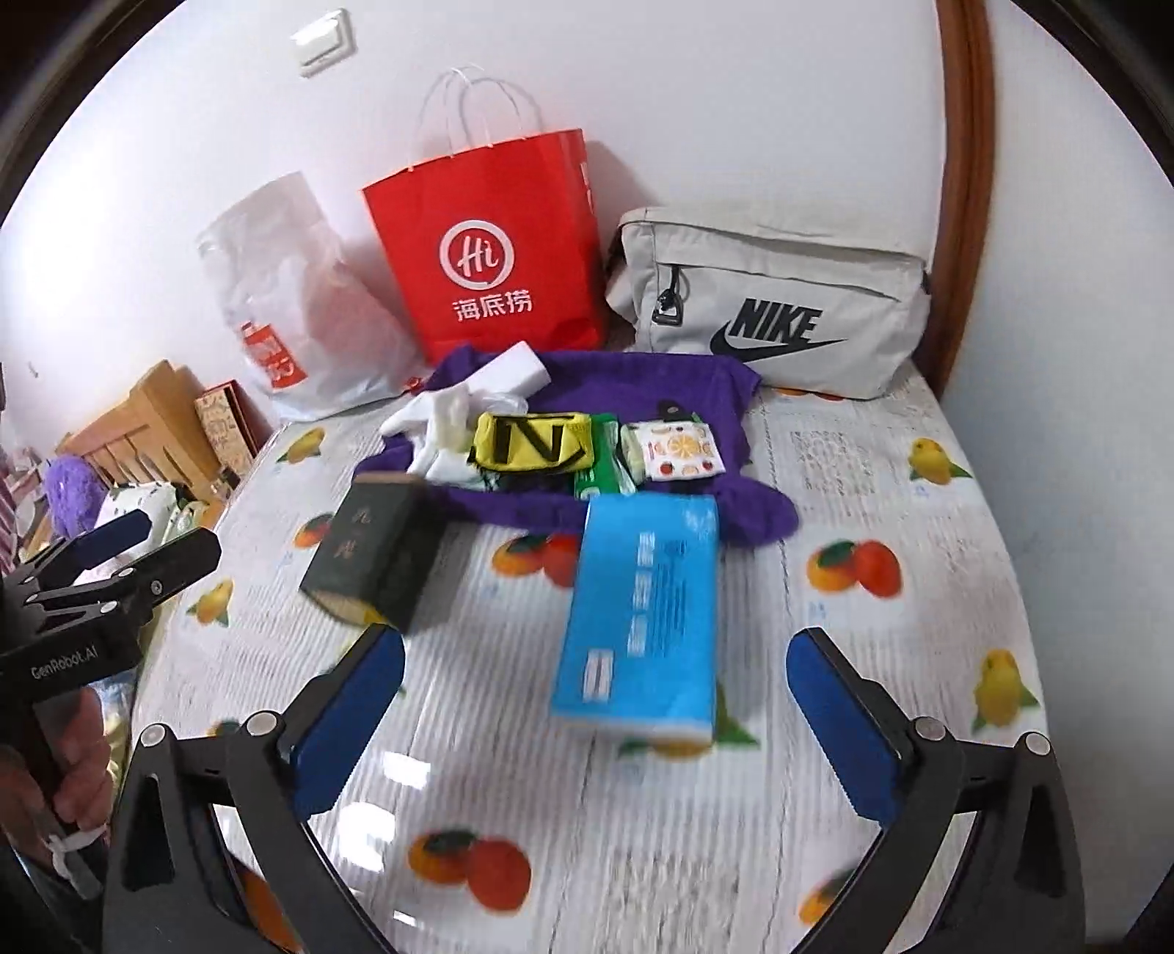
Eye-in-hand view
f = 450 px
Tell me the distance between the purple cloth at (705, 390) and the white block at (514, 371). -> 195 millimeters
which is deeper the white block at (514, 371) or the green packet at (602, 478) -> the white block
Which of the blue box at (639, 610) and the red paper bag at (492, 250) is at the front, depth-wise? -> the blue box
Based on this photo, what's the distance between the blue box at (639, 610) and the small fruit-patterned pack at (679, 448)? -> 160 millimeters
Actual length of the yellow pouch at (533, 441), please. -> 105 millimeters
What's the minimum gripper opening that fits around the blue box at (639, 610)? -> 85 millimeters
